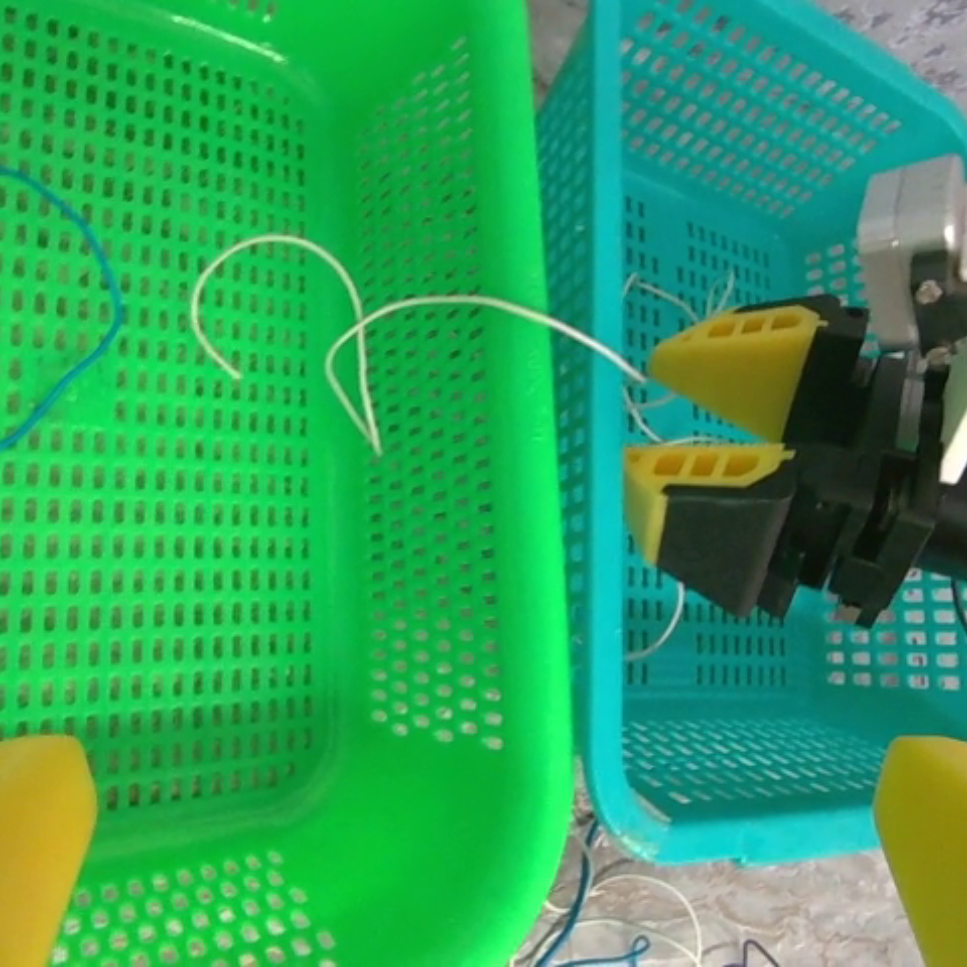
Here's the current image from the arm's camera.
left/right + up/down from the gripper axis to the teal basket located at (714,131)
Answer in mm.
118 mm to the right, 61 mm up
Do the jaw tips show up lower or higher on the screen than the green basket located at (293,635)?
Lower
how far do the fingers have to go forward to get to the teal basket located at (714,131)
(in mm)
About 371 mm
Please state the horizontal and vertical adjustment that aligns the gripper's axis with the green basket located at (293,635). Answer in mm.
69 mm to the left, 104 mm down
